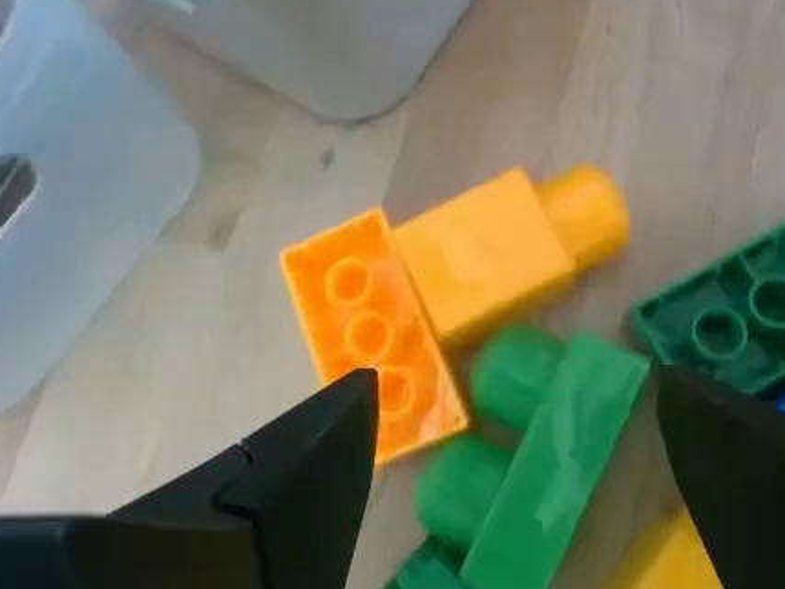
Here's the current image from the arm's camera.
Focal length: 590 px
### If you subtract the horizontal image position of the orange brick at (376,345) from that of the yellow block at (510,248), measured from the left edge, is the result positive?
yes

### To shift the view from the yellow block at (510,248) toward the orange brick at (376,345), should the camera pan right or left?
left

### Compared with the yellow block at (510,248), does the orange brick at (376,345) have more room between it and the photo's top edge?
yes

